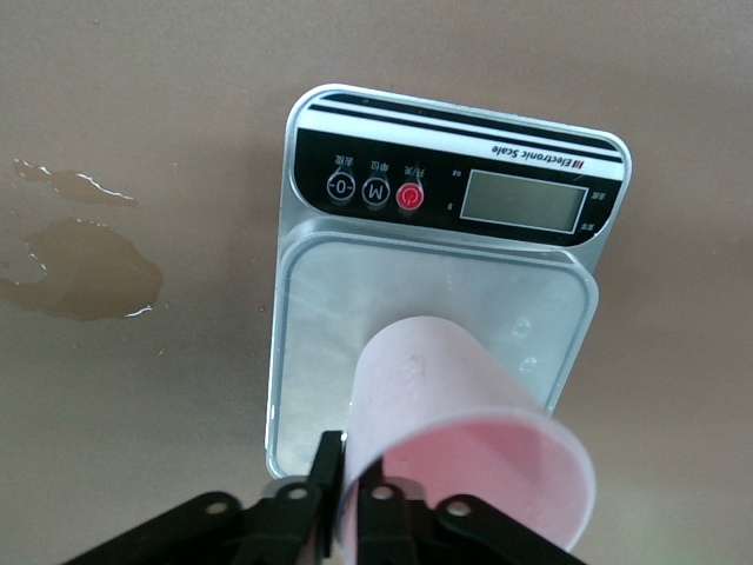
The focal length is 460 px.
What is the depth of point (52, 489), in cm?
27.8
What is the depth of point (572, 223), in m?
0.21
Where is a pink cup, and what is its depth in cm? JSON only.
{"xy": [466, 417], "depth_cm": 14.1}
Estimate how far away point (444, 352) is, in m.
0.18
